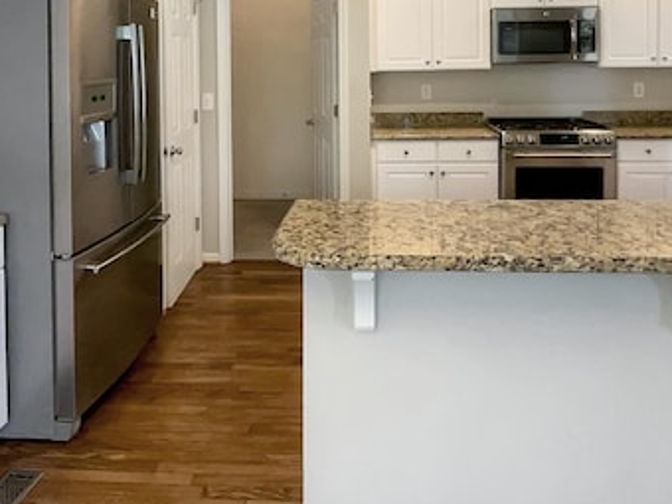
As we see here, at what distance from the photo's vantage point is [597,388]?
77.4 inches

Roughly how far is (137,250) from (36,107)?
37.4 inches

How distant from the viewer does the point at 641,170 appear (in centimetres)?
588

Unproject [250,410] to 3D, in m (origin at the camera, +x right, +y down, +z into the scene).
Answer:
(-0.35, 0.64, 3.63)

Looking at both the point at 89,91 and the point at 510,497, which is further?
the point at 89,91

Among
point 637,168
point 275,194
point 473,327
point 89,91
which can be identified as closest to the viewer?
point 473,327

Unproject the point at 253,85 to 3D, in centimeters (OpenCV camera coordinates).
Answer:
(-83, -168, 888)

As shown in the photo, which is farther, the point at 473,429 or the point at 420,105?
the point at 420,105

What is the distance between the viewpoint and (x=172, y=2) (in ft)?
16.6

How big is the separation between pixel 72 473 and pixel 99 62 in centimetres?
151

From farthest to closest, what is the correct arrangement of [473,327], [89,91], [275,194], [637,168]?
[275,194]
[637,168]
[89,91]
[473,327]

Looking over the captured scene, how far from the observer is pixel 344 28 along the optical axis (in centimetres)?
570

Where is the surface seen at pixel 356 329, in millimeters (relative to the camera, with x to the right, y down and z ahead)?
(46, 168, 1957)

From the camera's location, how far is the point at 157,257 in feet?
13.9

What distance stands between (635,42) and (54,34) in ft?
14.5

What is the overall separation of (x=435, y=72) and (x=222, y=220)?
1933 mm

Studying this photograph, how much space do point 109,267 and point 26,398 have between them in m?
0.60

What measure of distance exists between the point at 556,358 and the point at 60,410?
2037 mm

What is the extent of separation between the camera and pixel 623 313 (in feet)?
6.36

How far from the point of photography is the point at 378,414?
2.01 metres

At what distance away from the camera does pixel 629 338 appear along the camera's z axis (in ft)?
6.38

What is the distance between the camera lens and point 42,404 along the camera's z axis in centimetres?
327

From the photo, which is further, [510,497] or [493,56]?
[493,56]
